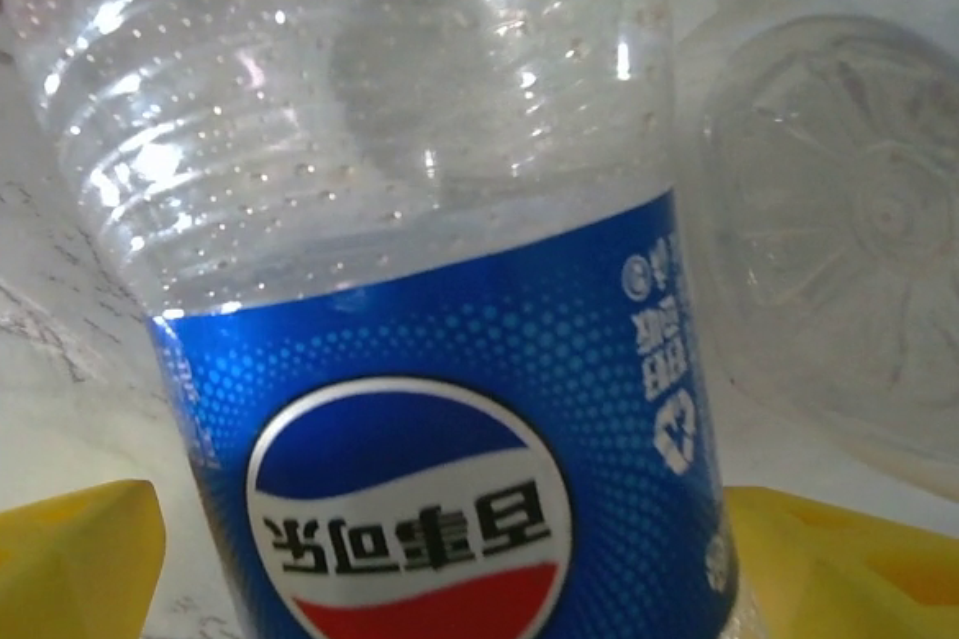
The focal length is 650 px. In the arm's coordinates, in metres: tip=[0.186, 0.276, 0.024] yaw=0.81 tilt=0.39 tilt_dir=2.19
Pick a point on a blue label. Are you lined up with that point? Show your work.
Blue label: at (454, 461)
Where the gripper would land: (432, 483)
Error right in the picture ≈ -0.002 m
Error up in the picture ≈ 0.023 m
Picture right, in the arm's axes = (cos(yaw), sin(yaw)) = (cos(0.81), sin(0.81)) = (0.689, 0.724)
Picture up, in the arm's axes = (-sin(yaw), cos(yaw)) = (-0.724, 0.689)
Move = error right × picture right + error up × picture up = -0.002 × (0.689, 0.724) + 0.023 × (-0.724, 0.689) = (-0.018, 0.014) m
Target = tip + move = (0.186, 0.276) + (-0.018, 0.014) = (0.168, 0.290) m
Distance to move = √((-0.018)² + 0.014²) = 0.023 m
Lined up (within 0.02 m)? 0.023 ≥ 0.02, so no
